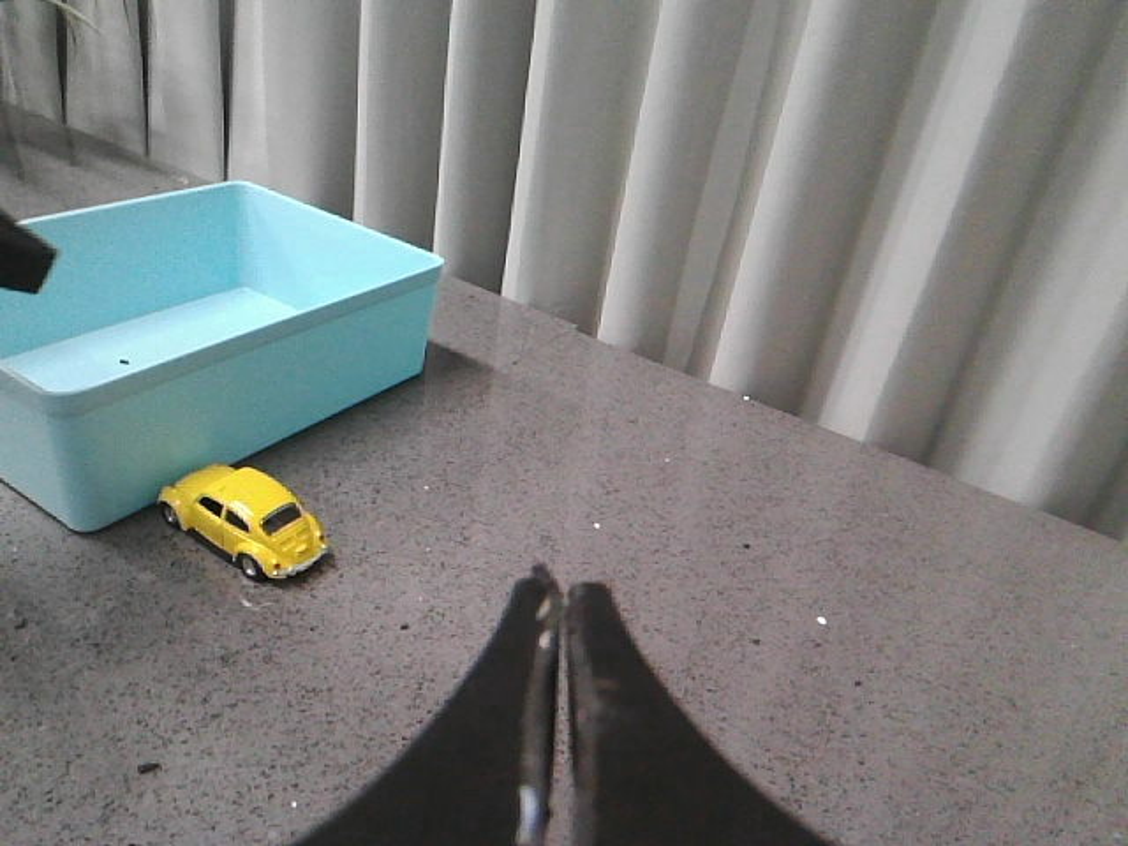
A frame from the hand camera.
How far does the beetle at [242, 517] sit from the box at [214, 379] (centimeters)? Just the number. 9.2
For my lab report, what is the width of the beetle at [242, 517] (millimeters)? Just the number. 48
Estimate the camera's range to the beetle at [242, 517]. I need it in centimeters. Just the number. 48.9
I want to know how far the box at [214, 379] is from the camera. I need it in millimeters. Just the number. 525
